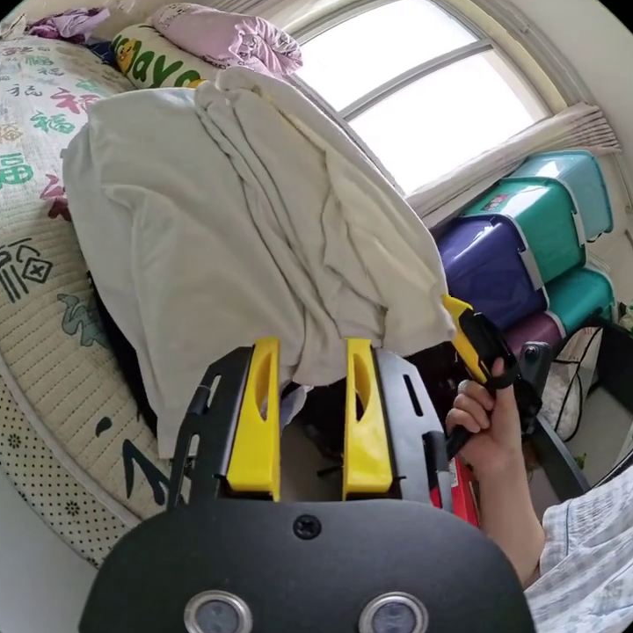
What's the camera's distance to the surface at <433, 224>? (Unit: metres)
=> approximately 1.142 metres
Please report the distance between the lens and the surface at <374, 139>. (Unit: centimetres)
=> approximately 145.9 centimetres
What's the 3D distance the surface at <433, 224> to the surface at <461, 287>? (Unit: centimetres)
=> approximately 46.8 centimetres
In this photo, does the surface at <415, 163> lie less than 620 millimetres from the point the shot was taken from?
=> no
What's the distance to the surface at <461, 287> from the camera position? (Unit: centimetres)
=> approximately 84.8 centimetres
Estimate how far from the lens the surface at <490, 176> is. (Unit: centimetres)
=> approximately 108.4 centimetres
